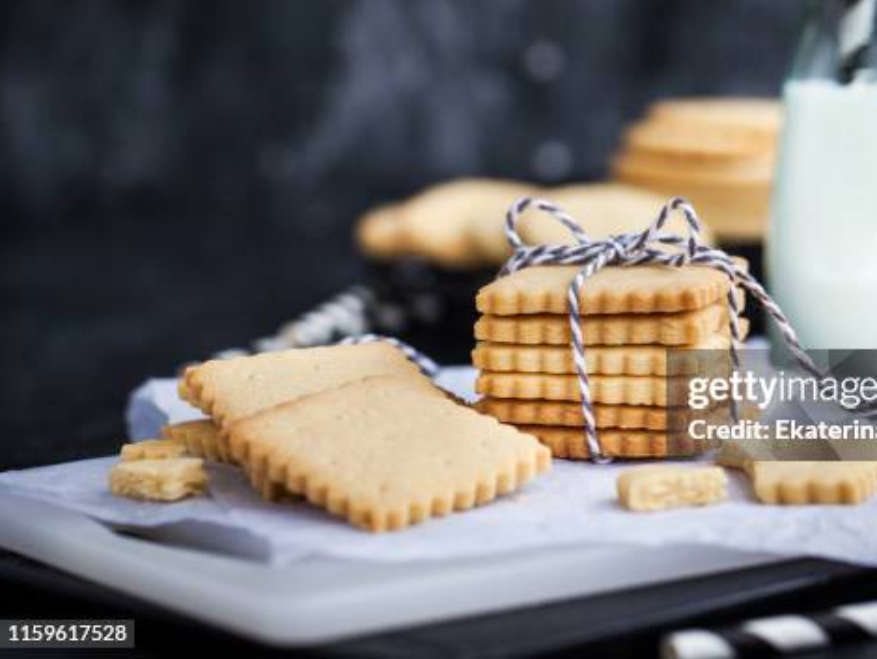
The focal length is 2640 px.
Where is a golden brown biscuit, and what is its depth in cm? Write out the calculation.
Pixel: (385, 450)
Opposite edges: (228, 439), (549, 462)
Size in pixels = sqrt((549 - 228)^2 + (462 - 439)^2) = 322 px
Real size: about 8.5 cm
Depth = focal length * real size / size in pixels = 2640 * 8.5 / 322 = 69.7 cm
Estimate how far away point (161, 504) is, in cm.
70.5
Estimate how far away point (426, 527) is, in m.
0.678
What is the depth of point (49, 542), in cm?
69.7
